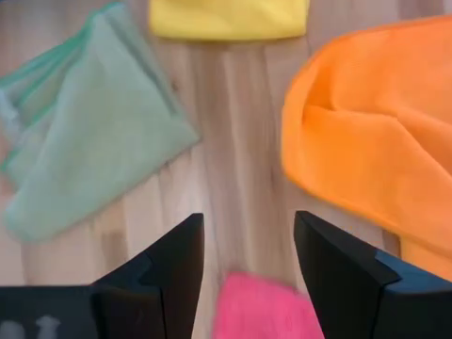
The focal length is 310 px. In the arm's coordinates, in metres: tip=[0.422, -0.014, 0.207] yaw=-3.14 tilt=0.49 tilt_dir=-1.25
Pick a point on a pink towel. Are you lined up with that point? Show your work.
Pink towel: pixel (264, 312)
Going straight down, the gripper lands at: (264, 214)
Offset right in the image ≈ -0.001 m
Offset up in the image ≈ -0.096 m
Image right, in the arm's axes = (cos(yaw), sin(yaw)) = (cos(-3.14), sin(-3.14)) = (-1.000, -0.002)
Image up, in the arm's axes = (-sin(yaw), cos(yaw)) = (0.002, -1.000)
Move = offset right · image right + offset up · image up = -0.001 · (-1.000, -0.002) + (-0.096) · (0.002, -1.000) = (0.001, 0.096) m
Goal = tip + move = (0.422, -0.014) + (0.001, 0.096) = (0.423, 0.082) m
Length of the move = √(0.001² + 0.096²) = 0.096 m
Lined up (within 0.02 m)? 0.096 ≥ 0.02, so no
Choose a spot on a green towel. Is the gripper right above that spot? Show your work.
Green towel: pixel (91, 116)
Going straight down, the gripper lands at: (264, 214)
Offset right in the image ≈ -0.192 m
Offset up in the image ≈ 0.112 m
Image right, in the arm's axes = (cos(yaw), sin(yaw)) = (cos(-3.14), sin(-3.14)) = (-1.000, -0.002)
Image up, in the arm's axes = (-sin(yaw), cos(yaw)) = (0.002, -1.000)
Move = offset right · image right + offset up · image up = -0.192 · (-1.000, -0.002) + 0.112 · (0.002, -1.000) = (0.192, -0.112) m
Goal = tip + move = (0.422, -0.014) + (0.192, -0.112) = (0.614, -0.126) m
Length of the move = √(0.192² + (-0.112)²) = 0.222 m
Lined up (within 0.02 m)? 0.222 ≥ 0.02, so no
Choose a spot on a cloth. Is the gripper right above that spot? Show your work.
Cloth: pixel (184, 19)
Going straight down, the gripper lands at: (264, 214)
Offset right in the image ≈ -0.077 m
Offset up in the image ≈ 0.203 m
Image right, in the arm's axes = (cos(yaw), sin(yaw)) = (cos(-3.14), sin(-3.14)) = (-1.000, -0.002)
Image up, in the arm's axes = (-sin(yaw), cos(yaw)) = (0.002, -1.000)
Move = offset right · image right + offset up · image up = -0.077 · (-1.000, -0.002) + 0.203 · (0.002, -1.000) = (0.077, -0.203) m
Goal = tip + move = (0.422, -0.014) + (0.077, -0.203) = (0.499, -0.217) m
Length of the move = √(0.077² + (-0.203)²) = 0.217 m
Lined up (within 0.02 m)? 0.217 ≥ 0.02, so no
